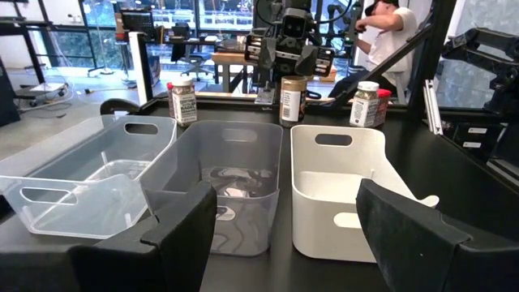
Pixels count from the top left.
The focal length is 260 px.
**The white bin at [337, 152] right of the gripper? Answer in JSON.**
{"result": true}

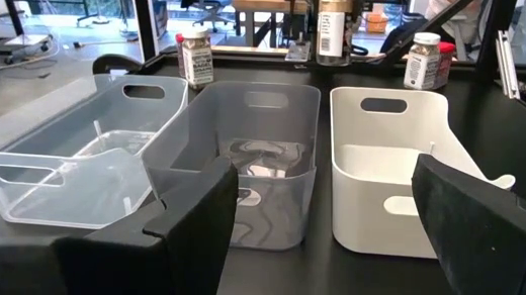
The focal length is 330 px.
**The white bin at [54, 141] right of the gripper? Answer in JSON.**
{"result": false}

